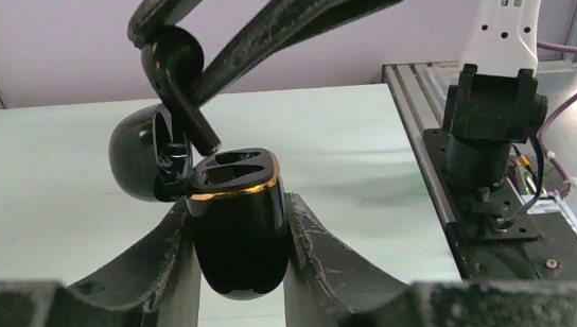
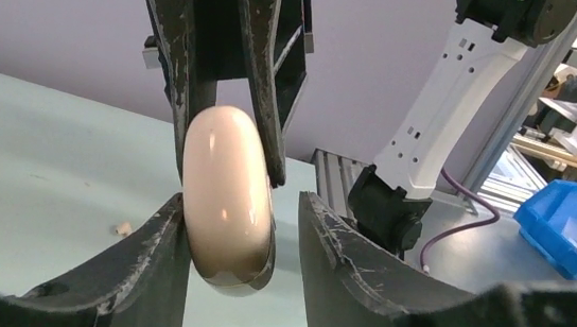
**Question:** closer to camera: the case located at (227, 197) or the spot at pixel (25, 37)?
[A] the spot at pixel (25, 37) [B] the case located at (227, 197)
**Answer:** [B]

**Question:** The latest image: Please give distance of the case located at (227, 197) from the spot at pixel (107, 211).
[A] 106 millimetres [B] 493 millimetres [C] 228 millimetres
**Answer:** [B]

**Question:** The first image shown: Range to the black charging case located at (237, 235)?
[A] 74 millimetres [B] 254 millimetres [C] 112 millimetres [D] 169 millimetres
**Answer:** [C]

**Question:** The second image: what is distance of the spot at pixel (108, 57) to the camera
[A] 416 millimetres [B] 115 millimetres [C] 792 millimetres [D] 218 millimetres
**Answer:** [C]

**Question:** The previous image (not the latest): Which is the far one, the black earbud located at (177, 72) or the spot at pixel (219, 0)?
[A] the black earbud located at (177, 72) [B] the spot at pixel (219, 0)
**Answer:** [B]

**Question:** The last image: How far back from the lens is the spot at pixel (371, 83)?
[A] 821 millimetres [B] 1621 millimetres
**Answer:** [A]

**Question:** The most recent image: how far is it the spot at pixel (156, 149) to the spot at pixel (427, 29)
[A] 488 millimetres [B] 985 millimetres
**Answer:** [A]

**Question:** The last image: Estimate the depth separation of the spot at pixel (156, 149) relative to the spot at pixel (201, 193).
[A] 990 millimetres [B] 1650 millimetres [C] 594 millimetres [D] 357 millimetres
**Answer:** [C]

